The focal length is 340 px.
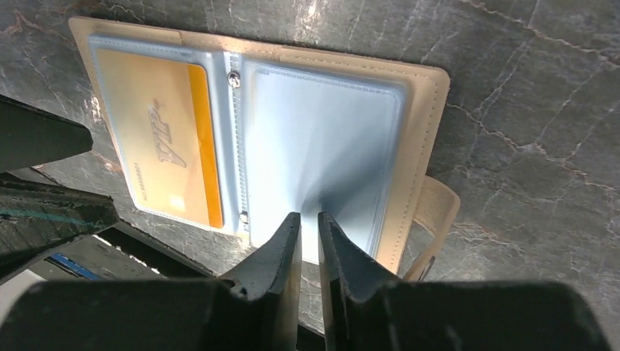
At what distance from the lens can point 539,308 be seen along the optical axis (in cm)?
3.1

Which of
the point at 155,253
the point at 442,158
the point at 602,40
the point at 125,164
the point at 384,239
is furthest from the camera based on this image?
the point at 155,253

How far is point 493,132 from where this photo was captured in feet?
0.38

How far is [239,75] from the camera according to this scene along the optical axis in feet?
0.44

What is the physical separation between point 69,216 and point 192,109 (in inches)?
2.43

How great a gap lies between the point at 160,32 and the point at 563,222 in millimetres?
169

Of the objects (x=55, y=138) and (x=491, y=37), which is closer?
(x=491, y=37)

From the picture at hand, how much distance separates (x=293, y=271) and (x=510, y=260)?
0.10 metres

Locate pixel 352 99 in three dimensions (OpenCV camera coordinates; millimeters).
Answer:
(15, -26, 119)

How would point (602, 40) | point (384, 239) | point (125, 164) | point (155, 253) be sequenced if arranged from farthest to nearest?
point (155, 253), point (125, 164), point (384, 239), point (602, 40)

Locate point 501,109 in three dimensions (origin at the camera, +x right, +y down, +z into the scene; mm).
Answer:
(62, -21, 110)

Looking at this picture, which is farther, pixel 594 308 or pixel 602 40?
pixel 594 308

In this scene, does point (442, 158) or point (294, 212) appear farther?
point (294, 212)

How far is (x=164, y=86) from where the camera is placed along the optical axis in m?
0.14

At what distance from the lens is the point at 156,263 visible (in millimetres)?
247

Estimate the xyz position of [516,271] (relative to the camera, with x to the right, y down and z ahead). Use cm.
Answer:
(8.5, 3.9, 13.9)

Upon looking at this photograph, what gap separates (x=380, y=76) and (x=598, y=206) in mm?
86

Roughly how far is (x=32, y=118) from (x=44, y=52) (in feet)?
0.14

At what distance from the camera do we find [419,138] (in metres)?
0.12

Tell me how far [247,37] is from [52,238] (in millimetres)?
104

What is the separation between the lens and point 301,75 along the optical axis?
123 mm

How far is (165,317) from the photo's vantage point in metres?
0.03

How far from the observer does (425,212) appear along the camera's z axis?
0.14m
